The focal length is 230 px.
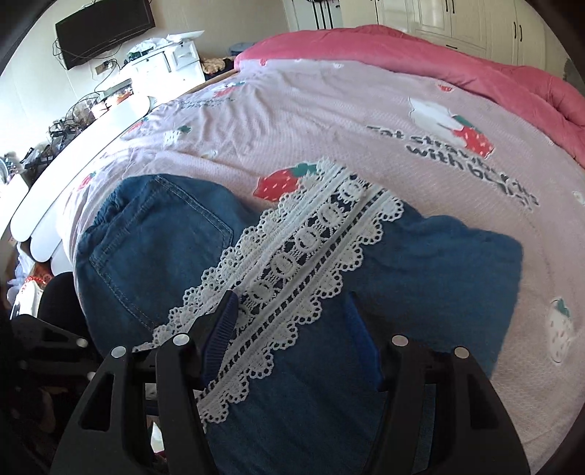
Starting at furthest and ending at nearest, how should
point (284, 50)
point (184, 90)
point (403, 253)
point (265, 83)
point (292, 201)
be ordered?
point (184, 90) → point (284, 50) → point (265, 83) → point (292, 201) → point (403, 253)

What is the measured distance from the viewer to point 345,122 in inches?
10.65

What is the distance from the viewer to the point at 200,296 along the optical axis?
0.132 m

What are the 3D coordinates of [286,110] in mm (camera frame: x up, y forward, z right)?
(216, 326, -6)

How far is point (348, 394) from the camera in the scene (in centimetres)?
8.7

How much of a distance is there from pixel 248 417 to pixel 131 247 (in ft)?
0.482

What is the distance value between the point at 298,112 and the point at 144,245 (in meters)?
0.295

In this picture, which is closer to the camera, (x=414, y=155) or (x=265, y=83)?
(x=414, y=155)

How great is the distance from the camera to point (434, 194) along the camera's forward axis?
172 mm

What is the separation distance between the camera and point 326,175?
14.3cm

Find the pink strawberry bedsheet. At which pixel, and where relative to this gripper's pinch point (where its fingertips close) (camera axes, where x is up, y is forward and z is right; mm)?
(293, 121), offset (213, 169, 3)

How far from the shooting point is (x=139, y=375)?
0.058 meters

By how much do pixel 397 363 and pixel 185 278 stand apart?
13.7 centimetres

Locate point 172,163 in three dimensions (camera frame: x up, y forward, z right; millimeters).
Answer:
(117, 292, -178)

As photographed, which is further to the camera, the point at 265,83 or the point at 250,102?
the point at 265,83

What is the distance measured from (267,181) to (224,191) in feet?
0.210

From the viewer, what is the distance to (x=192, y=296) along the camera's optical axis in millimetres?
135

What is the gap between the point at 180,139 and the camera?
343 mm
